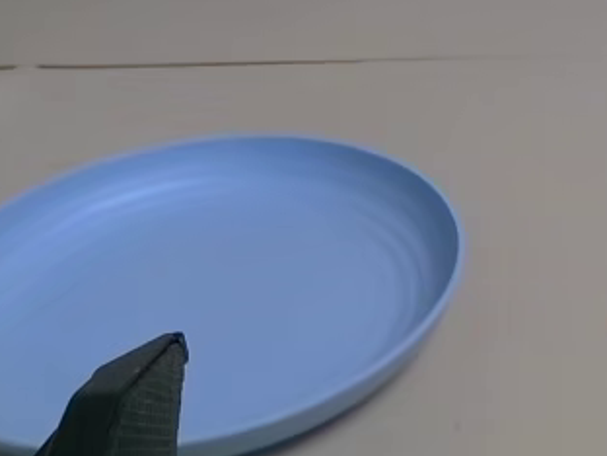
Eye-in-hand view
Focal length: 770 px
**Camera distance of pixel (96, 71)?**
0.555 metres from the camera.

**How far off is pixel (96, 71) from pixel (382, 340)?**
The distance is about 0.375 metres.

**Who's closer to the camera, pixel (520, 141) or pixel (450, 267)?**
That would be pixel (450, 267).

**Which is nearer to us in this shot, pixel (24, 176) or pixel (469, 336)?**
Pixel (469, 336), it seems.

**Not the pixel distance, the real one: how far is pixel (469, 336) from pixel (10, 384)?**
Roughly 0.154 metres in a straight line.

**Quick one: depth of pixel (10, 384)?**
Its depth is about 0.253 metres.

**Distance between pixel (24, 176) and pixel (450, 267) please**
They're about 0.253 metres apart.

